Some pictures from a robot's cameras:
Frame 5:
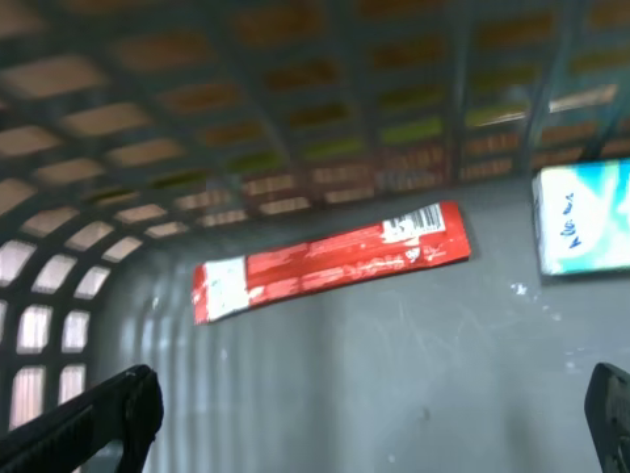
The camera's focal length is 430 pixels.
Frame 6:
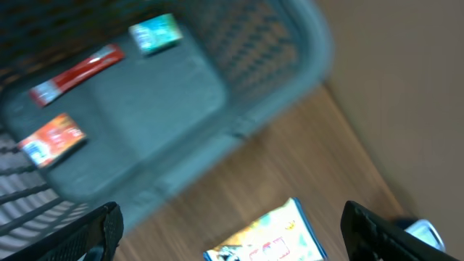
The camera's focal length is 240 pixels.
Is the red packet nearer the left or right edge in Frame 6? left
